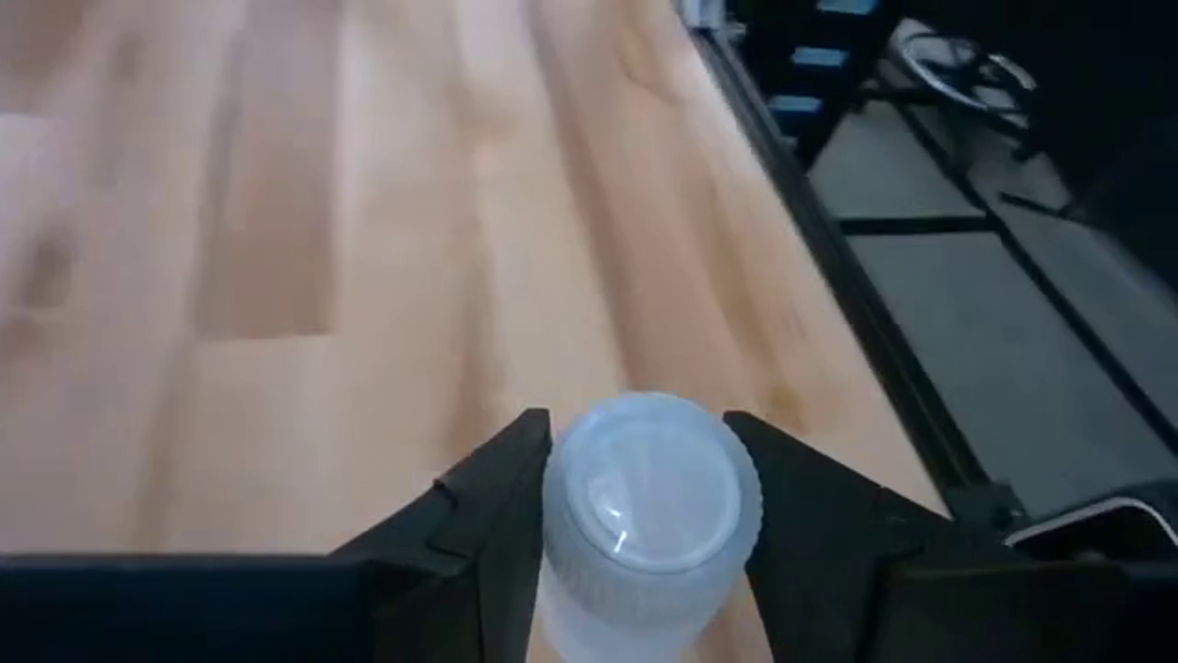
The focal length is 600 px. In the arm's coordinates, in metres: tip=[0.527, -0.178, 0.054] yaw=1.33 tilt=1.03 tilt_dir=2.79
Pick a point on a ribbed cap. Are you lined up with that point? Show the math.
Ribbed cap: pixel (567, 525)
Where the gripper would land if lowered vertically: (647, 440)
Gap right in the image ≈ -0.016 m
Gap up in the image ≈ -0.020 m
Image right, in the arm's axes = (cos(yaw), sin(yaw)) = (cos(1.33), sin(1.33)) = (0.238, 0.971)
Image up, in the arm's axes = (-sin(yaw), cos(yaw)) = (-0.971, 0.238)
Move = gap right · image right + gap up · image up = -0.016 · (0.238, 0.971) + (-0.020) · (-0.971, 0.238) = (0.016, -0.020) m
Target = tip + move = (0.527, -0.178) + (0.016, -0.020) = (0.543, -0.198) m
Length of the move = √(0.016² + (-0.020)²) = 0.026 m
Lined up (within 0.02 m)? 0.026 ≥ 0.02, so no
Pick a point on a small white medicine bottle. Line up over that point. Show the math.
Small white medicine bottle: pixel (648, 536)
Where the gripper would land if lowered vertically: (647, 440)
Gap right in the image ≈ -0.004 m
Gap up in the image ≈ -0.023 m
Image right, in the arm's axes = (cos(yaw), sin(yaw)) = (cos(1.33), sin(1.33)) = (0.238, 0.971)
Image up, in the arm's axes = (-sin(yaw), cos(yaw)) = (-0.971, 0.238)
Move = gap right · image right + gap up · image up = -0.004 · (0.238, 0.971) + (-0.023) · (-0.971, 0.238) = (0.021, -0.009) m
Target = tip + move = (0.527, -0.178) + (0.021, -0.009) = (0.548, -0.187) m
Length of the move = √(0.021² + (-0.009)²) = 0.023 m
Already lined up (within 0.02 m)? 0.023 ≥ 0.02, so no
